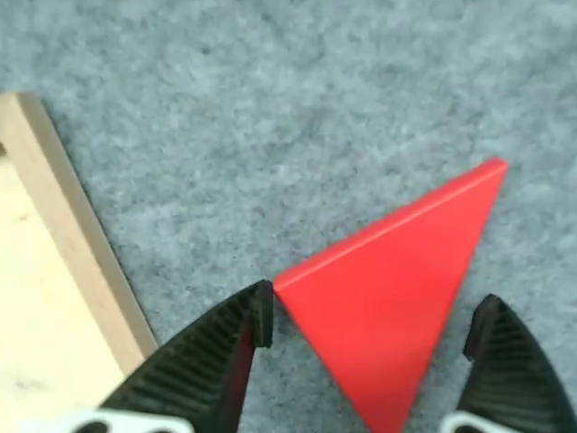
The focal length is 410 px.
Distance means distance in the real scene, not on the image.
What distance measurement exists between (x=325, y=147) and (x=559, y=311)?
0.292 feet

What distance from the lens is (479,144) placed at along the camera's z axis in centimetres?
11.4

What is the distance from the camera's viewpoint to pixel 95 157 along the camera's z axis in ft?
0.407

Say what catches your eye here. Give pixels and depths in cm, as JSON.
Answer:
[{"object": "flat red triangle", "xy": [389, 299], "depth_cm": 12.1}]

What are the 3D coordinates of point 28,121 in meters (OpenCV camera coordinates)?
(-0.070, -0.026, 0.112)

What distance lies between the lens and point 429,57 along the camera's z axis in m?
0.108

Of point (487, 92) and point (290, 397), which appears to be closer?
point (487, 92)

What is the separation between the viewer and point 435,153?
11.5 cm

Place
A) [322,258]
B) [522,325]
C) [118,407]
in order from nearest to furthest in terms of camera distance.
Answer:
1. [118,407]
2. [522,325]
3. [322,258]

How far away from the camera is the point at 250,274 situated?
13.0cm

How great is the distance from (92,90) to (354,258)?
88 mm

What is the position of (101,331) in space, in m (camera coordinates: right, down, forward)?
(-0.059, 0.036, 0.133)

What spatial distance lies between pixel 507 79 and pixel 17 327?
0.549ft

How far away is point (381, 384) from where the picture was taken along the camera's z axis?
13.1cm

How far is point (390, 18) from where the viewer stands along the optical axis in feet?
0.353

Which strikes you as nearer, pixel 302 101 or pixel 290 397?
pixel 302 101

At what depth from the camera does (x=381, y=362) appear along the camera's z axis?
128mm

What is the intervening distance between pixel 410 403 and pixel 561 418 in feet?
0.211
